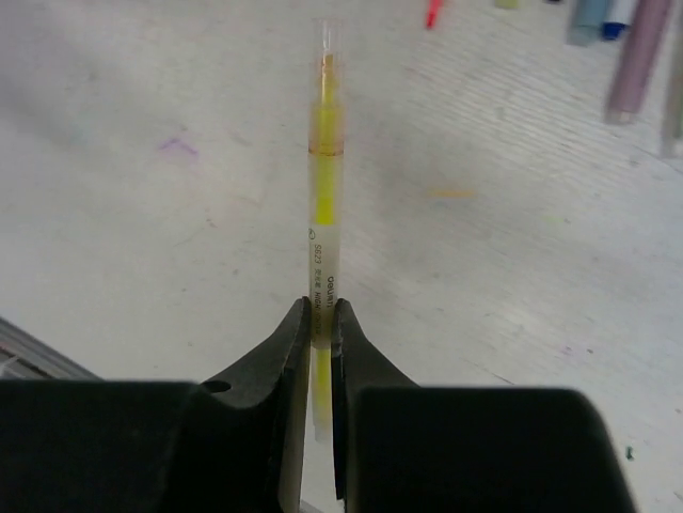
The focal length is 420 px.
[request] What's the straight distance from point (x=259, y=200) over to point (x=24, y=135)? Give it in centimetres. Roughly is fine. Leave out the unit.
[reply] 17
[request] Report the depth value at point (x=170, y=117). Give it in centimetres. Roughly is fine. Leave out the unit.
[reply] 24
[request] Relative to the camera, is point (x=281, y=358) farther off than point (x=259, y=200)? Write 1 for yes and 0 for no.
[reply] 0
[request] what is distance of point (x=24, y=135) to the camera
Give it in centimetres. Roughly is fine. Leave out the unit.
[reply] 27
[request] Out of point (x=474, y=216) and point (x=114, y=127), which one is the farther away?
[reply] point (x=114, y=127)
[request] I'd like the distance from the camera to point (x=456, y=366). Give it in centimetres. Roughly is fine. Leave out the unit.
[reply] 24
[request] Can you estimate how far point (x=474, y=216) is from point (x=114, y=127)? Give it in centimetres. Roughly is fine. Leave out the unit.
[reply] 22
